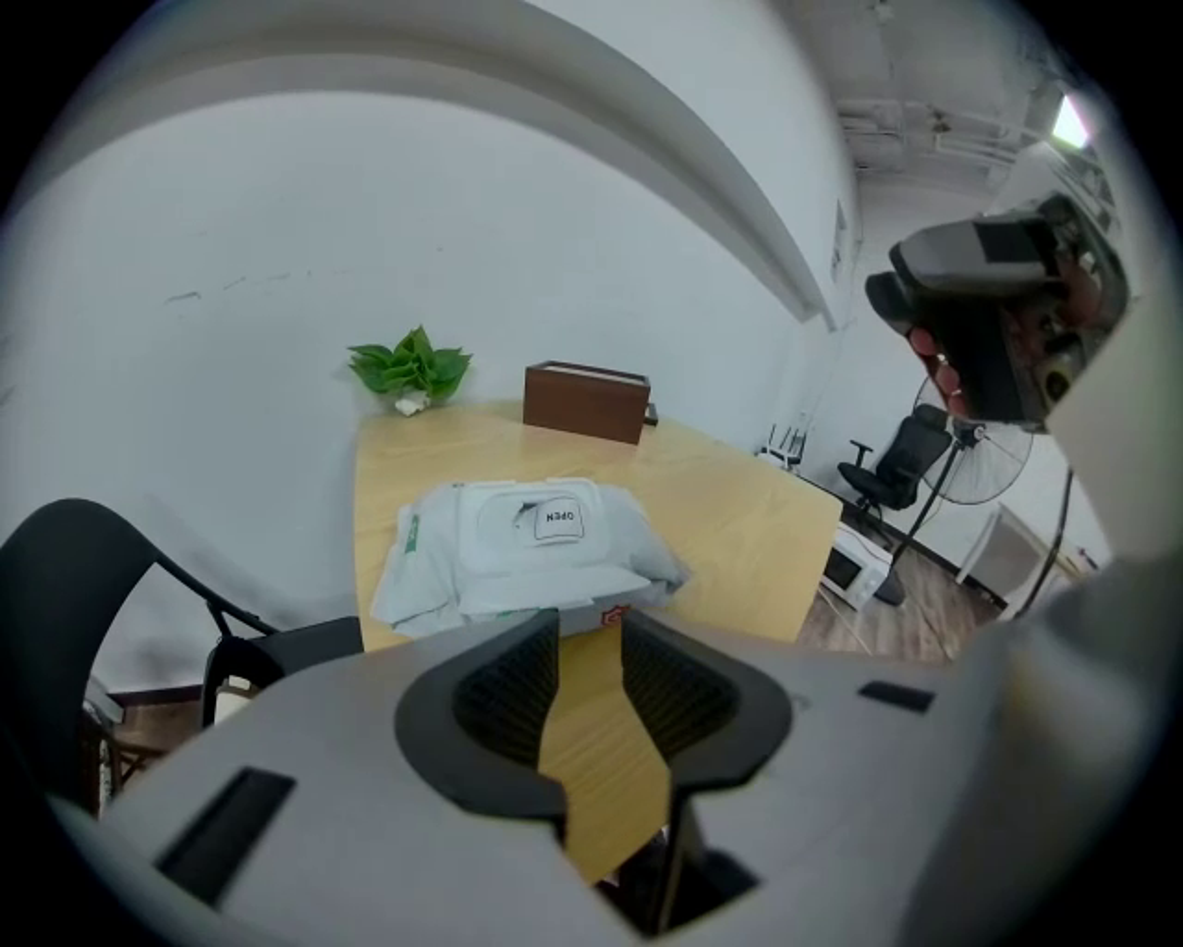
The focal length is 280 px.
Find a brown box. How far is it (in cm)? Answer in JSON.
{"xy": [581, 400], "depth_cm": 44.3}
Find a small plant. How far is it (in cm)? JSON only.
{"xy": [416, 372], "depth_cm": 40.3}
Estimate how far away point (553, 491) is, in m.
0.201
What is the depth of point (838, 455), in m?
2.059
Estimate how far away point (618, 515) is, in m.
0.212
